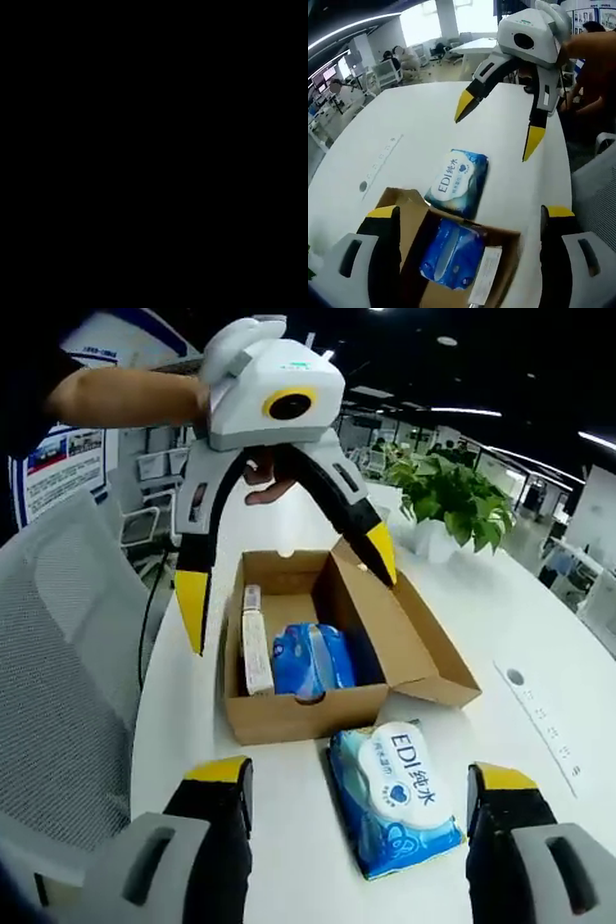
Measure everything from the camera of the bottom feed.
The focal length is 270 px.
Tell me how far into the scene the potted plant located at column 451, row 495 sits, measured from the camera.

roughly 55.3 cm

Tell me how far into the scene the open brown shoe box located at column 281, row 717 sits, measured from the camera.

roughly 24.3 cm

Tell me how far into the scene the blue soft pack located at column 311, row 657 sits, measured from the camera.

roughly 29.3 cm

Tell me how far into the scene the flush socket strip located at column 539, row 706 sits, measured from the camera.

roughly 31.7 cm

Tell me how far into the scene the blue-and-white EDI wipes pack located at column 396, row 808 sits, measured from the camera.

roughly 16.4 cm

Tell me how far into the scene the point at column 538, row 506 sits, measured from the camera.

roughly 386.9 cm

